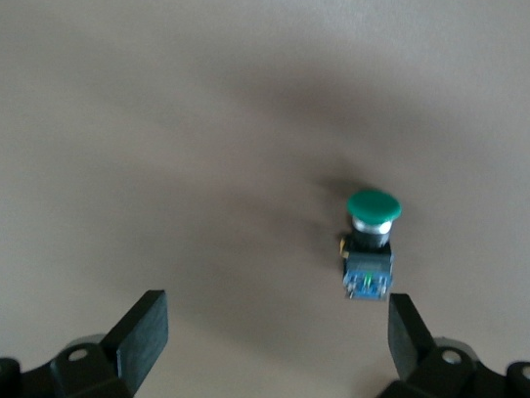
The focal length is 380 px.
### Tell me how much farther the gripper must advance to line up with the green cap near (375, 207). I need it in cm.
Around 10.6 cm forward.

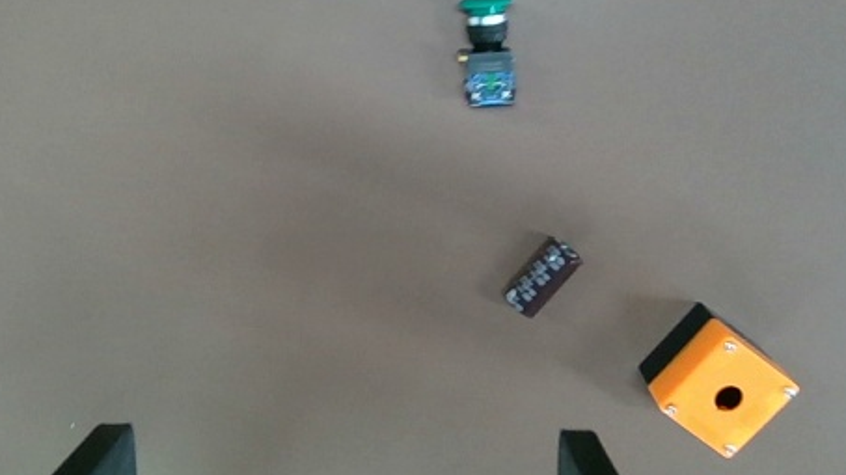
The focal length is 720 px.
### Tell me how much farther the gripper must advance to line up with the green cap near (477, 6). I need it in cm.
Around 36.4 cm forward.

